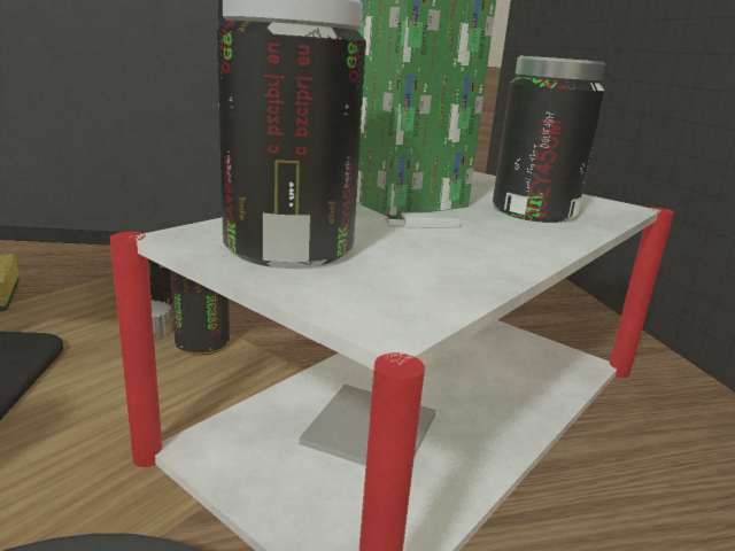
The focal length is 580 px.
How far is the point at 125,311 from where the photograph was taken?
1.200 ft

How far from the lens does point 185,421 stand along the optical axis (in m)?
0.46

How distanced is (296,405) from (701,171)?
1.545 ft

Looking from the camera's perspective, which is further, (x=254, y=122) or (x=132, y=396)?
(x=132, y=396)

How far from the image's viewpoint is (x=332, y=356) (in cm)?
55.9

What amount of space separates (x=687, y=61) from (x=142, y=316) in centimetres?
59.2

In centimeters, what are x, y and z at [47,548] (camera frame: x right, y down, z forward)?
(-17.6, 15.0, 31.6)

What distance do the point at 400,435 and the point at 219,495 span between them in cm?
19.9

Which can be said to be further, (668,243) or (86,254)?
(86,254)

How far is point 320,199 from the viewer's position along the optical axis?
31.1 cm

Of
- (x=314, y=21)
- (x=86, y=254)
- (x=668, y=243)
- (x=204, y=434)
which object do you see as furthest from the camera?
(x=86, y=254)

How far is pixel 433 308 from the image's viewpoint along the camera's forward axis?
0.29 meters

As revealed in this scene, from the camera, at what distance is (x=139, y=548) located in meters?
0.32

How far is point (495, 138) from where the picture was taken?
101.4 cm

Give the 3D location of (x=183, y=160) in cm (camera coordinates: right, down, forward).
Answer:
(-13.4, -8.4, 41.8)

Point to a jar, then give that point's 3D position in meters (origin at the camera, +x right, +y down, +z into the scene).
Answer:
[548, 138], at (0.134, -0.102, 0.427)

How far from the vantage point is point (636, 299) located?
21.43 inches

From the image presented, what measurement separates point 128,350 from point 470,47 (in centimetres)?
32.3

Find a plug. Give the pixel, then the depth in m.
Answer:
(424, 220), 0.416 m
